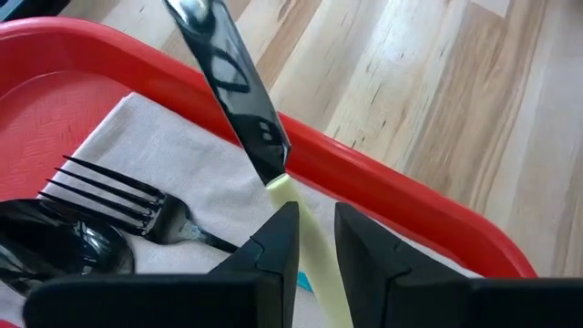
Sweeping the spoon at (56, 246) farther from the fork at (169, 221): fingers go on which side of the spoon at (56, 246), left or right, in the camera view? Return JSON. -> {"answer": "right"}
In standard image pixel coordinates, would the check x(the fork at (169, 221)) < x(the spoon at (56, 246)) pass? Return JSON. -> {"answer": "no"}
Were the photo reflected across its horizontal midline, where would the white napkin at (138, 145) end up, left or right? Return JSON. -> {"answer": "left"}
